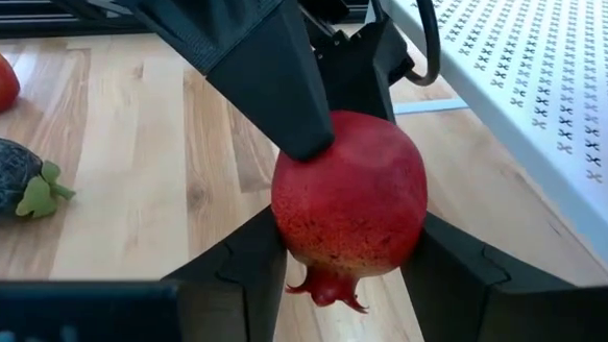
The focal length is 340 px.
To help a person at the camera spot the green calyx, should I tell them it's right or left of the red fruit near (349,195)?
left

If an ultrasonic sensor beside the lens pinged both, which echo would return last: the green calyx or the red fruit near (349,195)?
the green calyx

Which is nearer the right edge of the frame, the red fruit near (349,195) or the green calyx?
the red fruit

